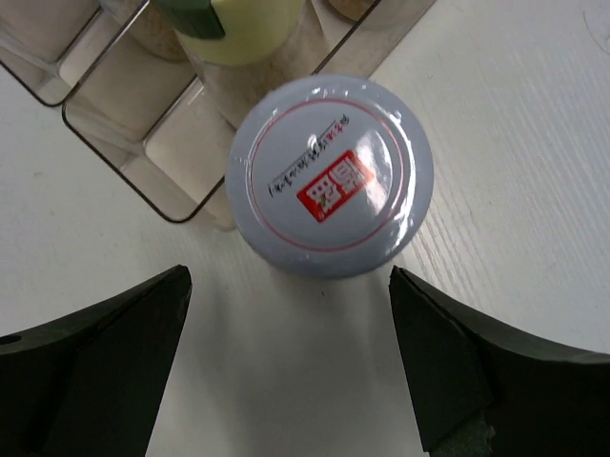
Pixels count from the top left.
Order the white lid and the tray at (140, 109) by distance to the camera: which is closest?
The white lid
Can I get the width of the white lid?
5.8 cm
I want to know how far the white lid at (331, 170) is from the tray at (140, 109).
15.5 cm
